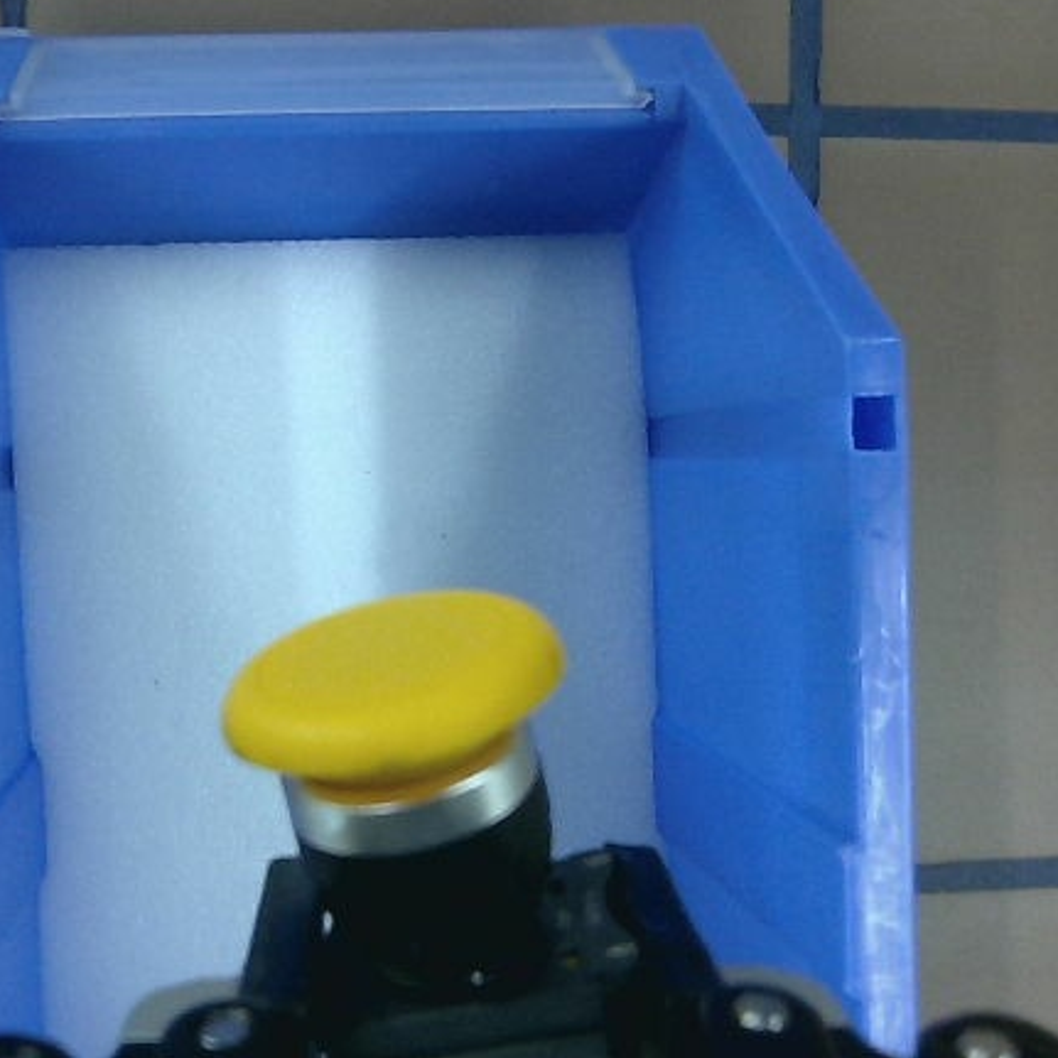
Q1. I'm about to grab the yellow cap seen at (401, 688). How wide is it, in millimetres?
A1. 44 mm.

